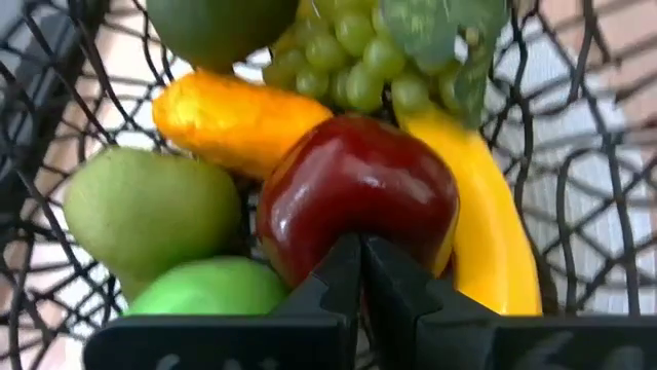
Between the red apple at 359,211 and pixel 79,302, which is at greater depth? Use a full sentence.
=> Between the red apple at 359,211 and pixel 79,302, the more distant from the lens is pixel 79,302.
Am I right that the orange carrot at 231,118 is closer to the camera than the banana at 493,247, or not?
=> No.
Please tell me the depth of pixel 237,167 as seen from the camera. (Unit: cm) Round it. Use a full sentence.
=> The camera sees pixel 237,167 at a depth of 16 centimetres.
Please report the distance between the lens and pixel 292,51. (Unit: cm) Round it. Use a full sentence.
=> Relative to the camera, pixel 292,51 sits at a depth of 16 centimetres.
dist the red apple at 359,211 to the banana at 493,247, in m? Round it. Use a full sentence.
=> In the real scene, the red apple at 359,211 and the banana at 493,247 are separated by 0.06 metres, point to point.
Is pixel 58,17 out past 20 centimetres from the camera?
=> Yes.
